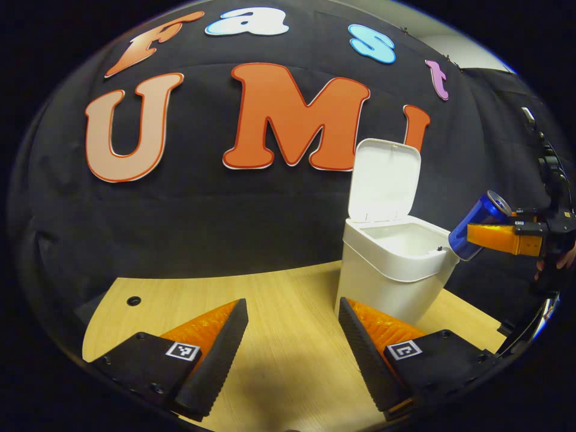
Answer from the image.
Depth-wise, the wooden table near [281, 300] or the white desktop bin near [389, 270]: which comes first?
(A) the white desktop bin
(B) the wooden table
A
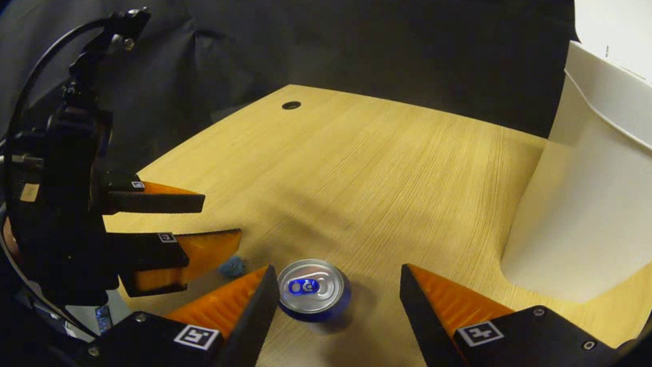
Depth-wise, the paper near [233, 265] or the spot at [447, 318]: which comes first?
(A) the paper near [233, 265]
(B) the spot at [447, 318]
B
